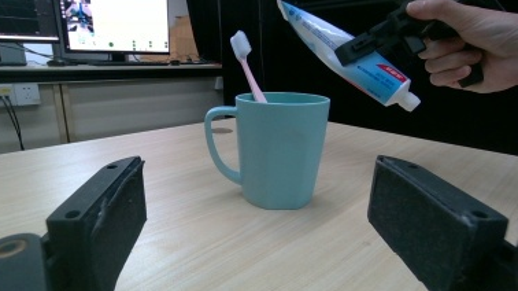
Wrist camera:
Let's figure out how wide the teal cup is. My estimate is 10.9 centimeters.
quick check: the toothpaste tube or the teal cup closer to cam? Pretty sure it's the teal cup.
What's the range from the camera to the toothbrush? Estimated at 31.1 centimeters.
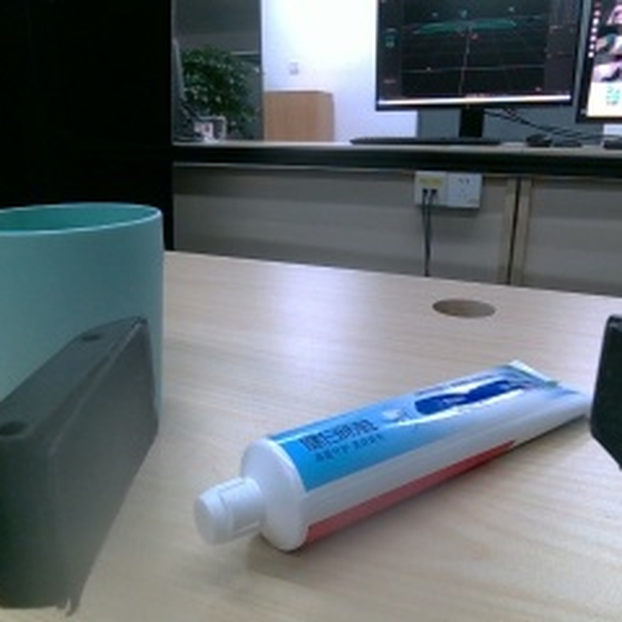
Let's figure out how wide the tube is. My estimate is 3.4 centimeters.
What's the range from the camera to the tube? Estimated at 18.5 centimeters.
